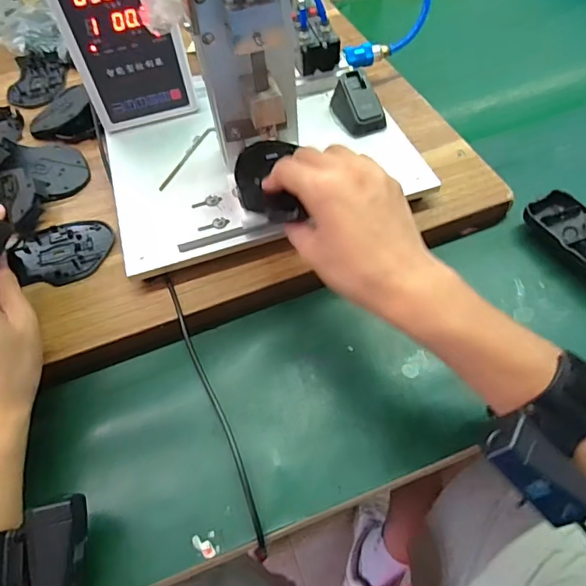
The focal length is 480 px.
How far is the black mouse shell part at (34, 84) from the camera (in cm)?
64.7
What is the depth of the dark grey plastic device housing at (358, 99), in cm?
50.5
